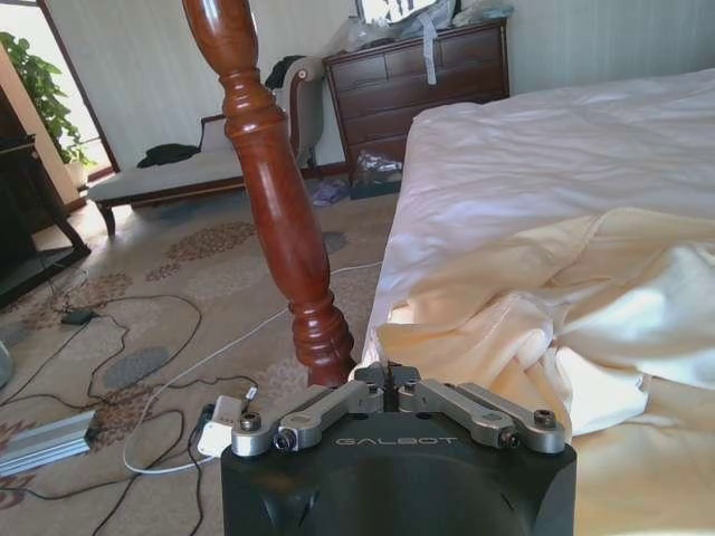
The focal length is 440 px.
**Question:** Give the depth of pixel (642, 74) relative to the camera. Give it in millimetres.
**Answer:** 3123 millimetres

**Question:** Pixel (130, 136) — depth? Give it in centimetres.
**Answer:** 380.6 centimetres

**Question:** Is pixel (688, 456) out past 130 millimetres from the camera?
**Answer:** Yes

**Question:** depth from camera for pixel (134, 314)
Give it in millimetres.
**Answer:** 2087 millimetres

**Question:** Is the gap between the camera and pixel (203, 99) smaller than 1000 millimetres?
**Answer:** No

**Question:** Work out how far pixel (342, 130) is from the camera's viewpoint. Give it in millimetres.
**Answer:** 3106 millimetres

